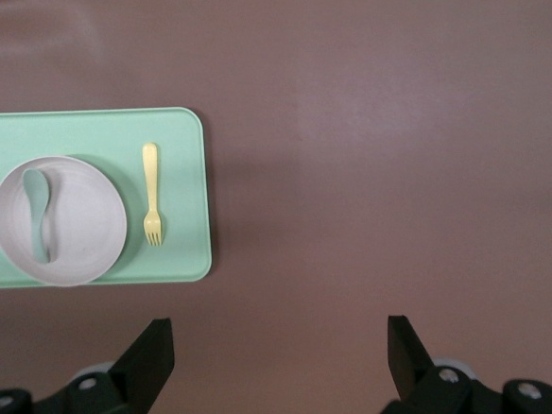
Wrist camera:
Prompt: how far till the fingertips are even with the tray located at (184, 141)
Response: 15 inches

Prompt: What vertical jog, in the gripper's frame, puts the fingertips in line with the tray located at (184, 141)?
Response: up by 3 inches

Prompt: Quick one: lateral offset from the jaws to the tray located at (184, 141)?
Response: left by 6 inches

